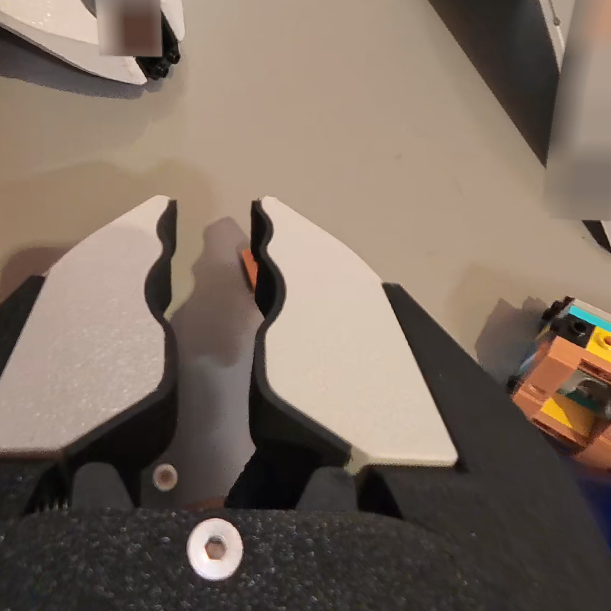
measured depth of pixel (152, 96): 6.8 inches.
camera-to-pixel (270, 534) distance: 2.2 inches.
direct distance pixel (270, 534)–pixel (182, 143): 6.2 inches.
